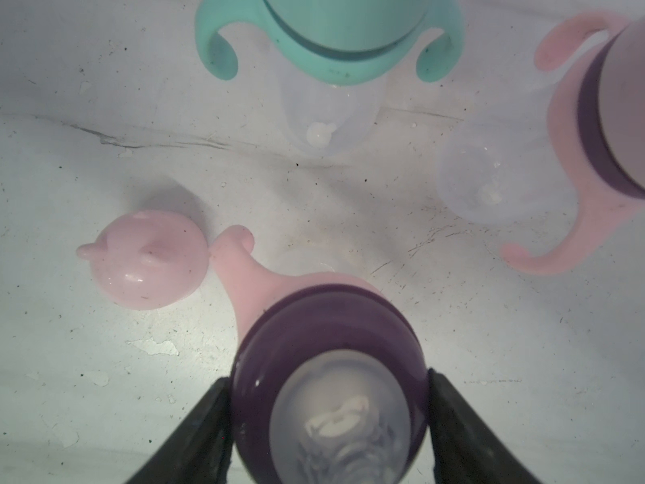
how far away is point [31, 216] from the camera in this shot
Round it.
Around 21 cm
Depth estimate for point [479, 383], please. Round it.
Around 24 cm
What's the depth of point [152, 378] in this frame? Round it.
Around 22 cm
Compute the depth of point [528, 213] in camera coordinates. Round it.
Around 24 cm
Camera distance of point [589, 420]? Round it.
Around 25 cm
